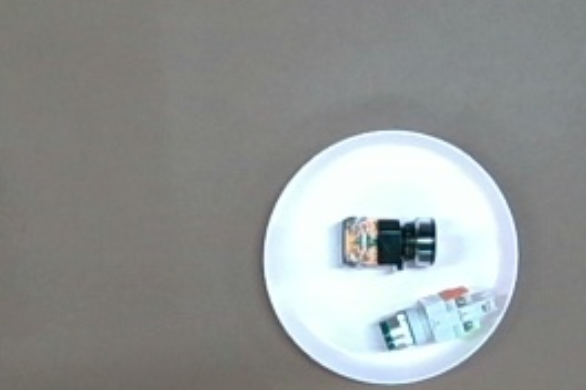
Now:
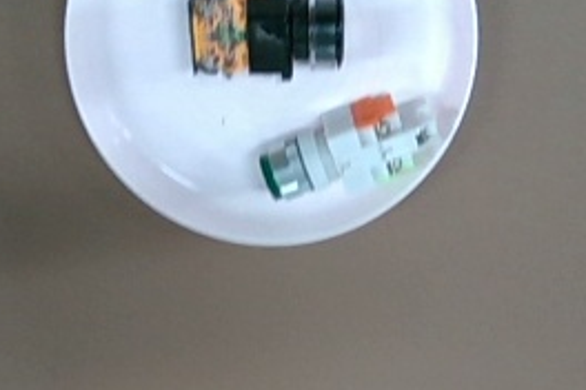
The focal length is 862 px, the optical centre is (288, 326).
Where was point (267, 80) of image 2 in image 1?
[388, 272]
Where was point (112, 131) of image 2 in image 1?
[285, 302]
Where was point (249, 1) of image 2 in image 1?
[379, 222]
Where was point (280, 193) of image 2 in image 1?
[393, 345]
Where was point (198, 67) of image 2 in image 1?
[345, 261]
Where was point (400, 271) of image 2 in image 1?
out of view
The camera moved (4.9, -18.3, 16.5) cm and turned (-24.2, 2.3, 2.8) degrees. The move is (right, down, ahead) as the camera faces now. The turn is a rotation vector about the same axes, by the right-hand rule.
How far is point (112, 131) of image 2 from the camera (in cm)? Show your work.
Same point in image 1: (285, 302)
Lens distortion: small
With the camera's turn undone = (285, 302) rotated by (24.2, -2.3, -2.8) degrees = (237, -90)
Shift in y = -90 - 131 = -221 px
Pixels from centre = -90 - 326 = -416 px
Depth = (focal length * move down - pixels from centre * move ahead) / shift = (862 * (-18.3) - (-416) * 16.5) / (-221) = (-15774.6 - (-6864)) / (-221) = -8910.6 / (-221) = 40.3 cm
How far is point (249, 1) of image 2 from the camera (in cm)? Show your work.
Same point in image 1: (379, 222)
Lens distortion: small
With the camera's turn undone = (379, 222) rotated by (24.2, -2.3, -2.8) degrees = (339, -197)
Shift in y = -197 - 1 = -198 px
Pixels from centre = -197 - 326 = -523 px
Depth = (focal length * move down - pixels from centre * move ahead) / shift = (862 * (-18.3) - (-523) * 16.5) / (-198) = (-15774.6 - (-8629.5)) / (-198) = -7145.1 / (-198) = 36.1 cm
